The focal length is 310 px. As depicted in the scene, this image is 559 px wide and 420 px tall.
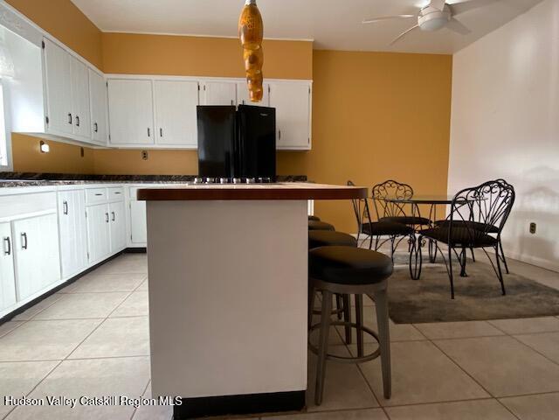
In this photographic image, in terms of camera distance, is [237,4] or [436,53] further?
[436,53]

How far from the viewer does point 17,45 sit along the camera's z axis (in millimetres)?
2656

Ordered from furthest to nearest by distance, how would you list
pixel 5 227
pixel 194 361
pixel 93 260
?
1. pixel 93 260
2. pixel 5 227
3. pixel 194 361

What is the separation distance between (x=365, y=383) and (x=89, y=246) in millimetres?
2750

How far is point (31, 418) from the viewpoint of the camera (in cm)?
120

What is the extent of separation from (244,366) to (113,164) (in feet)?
12.7

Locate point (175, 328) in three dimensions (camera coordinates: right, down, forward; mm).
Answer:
(-372, 422, 1122)

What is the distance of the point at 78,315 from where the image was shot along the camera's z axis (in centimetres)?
211

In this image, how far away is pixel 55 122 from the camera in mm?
2865

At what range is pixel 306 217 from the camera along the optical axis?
113 centimetres

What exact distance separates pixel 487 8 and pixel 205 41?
3.23 metres

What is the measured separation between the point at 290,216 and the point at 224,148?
2748 mm

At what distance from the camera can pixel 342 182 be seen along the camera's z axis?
15.6ft

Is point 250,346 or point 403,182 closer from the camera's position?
point 250,346

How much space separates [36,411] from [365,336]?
1580 mm

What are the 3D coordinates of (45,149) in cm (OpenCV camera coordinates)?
(-227, -59, 305)

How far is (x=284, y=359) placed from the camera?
118 cm

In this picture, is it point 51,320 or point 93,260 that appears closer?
point 51,320

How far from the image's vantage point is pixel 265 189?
1.05 m

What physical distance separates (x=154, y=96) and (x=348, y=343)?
3636 mm

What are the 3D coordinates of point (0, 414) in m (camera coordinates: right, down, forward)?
(-1.08, 0.79, 1.22)

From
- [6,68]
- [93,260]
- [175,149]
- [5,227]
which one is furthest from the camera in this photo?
[175,149]

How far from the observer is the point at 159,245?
108cm
